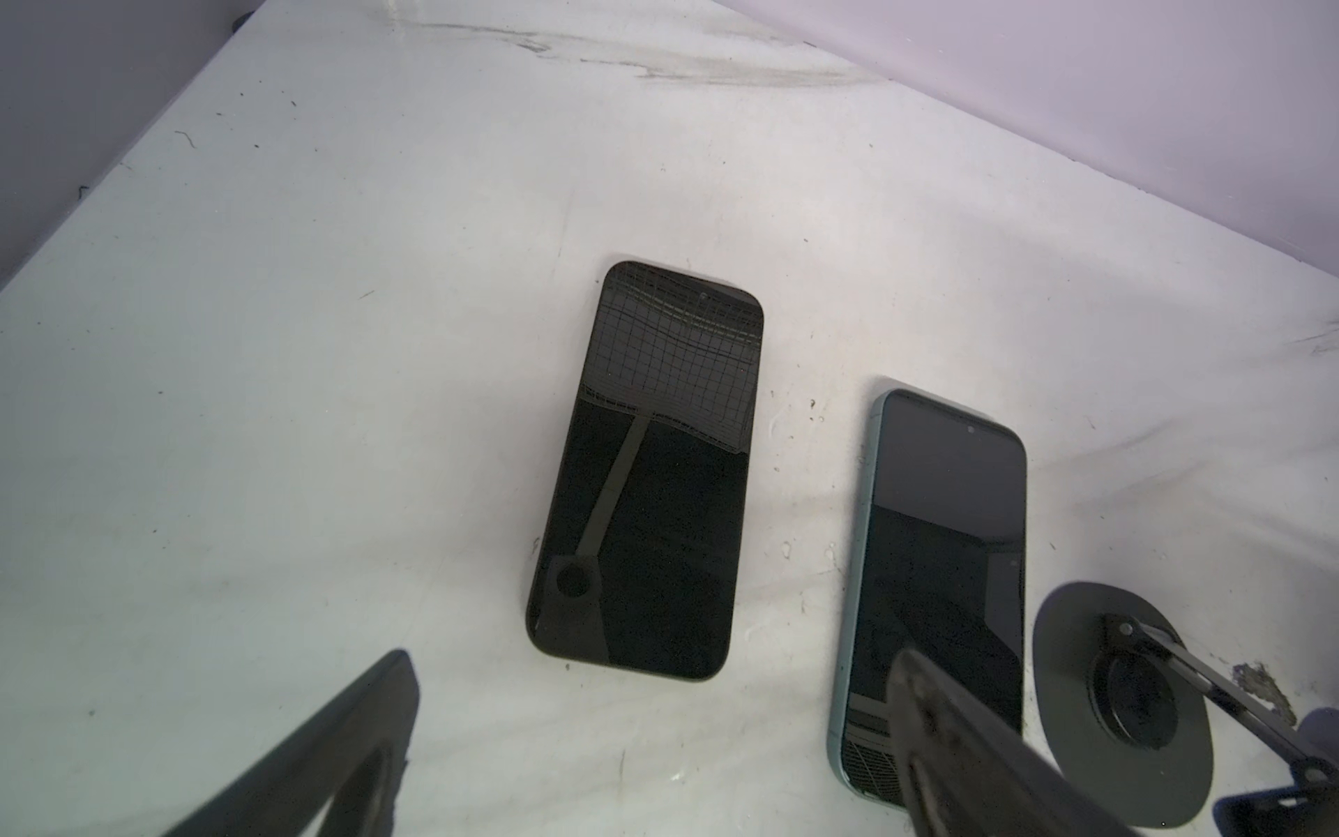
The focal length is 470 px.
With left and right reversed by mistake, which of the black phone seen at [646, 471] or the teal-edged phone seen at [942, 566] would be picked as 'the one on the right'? the black phone
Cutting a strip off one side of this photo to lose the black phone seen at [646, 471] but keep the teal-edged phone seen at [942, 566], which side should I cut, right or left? left
